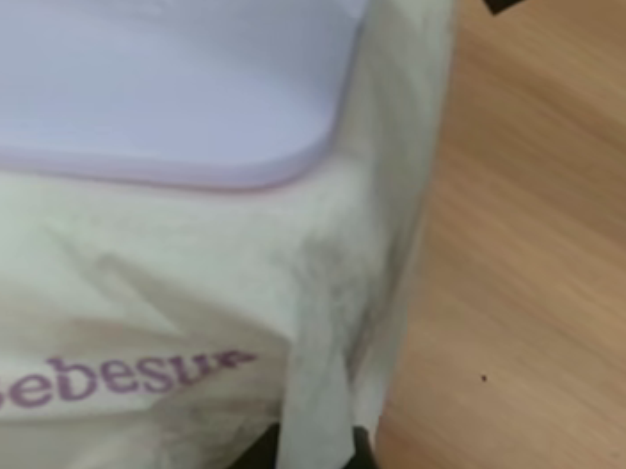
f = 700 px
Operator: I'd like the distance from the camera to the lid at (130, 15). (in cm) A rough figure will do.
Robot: Measured from the camera, the lid at (130, 15) is 11 cm away.
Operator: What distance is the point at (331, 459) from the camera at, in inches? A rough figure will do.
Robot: Measured from the camera, the point at (331, 459) is 4 in away.
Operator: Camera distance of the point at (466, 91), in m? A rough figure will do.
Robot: From where the picture was taken, the point at (466, 91) is about 0.26 m away.
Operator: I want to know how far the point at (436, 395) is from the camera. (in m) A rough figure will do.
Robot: The distance between the lens and the point at (436, 395) is 0.19 m.
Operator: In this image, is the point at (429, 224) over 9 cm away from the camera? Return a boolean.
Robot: True
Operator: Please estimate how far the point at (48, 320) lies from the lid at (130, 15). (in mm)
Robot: The lid at (130, 15) lies at a distance from the point at (48, 320) of about 49 mm.
